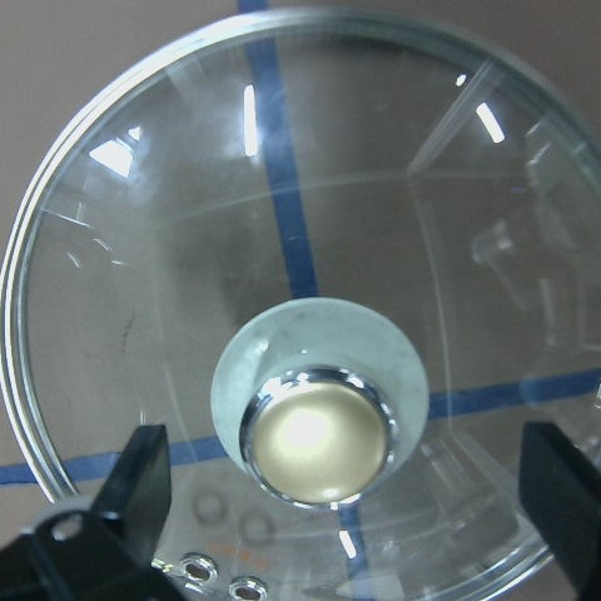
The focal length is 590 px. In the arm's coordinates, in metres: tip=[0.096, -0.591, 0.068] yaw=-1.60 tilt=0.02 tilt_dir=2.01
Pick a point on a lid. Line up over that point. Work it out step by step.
Lid: at (346, 209)
Going straight down, the gripper lands at: (344, 440)
Gap right in the image ≈ 0.002 m
Gap up in the image ≈ 0.058 m
Image right, in the arm's axes = (cos(yaw), sin(yaw)) = (cos(-1.60), sin(-1.60)) = (-0.029, -1.000)
Image up, in the arm's axes = (-sin(yaw), cos(yaw)) = (1.000, -0.029)
Move = gap right * image right + gap up * image up = 0.002 * (-0.029, -1.000) + 0.058 * (1.000, -0.029) = (0.058, -0.004) m
Target = tip + move = (0.096, -0.591) + (0.058, -0.004) = (0.154, -0.595) m
Length of the move = sqrt(0.058^2 + (-0.004)^2) = 0.058 m
Lined up before moving (within 0.02 m)? 0.058 >= 0.02, so no
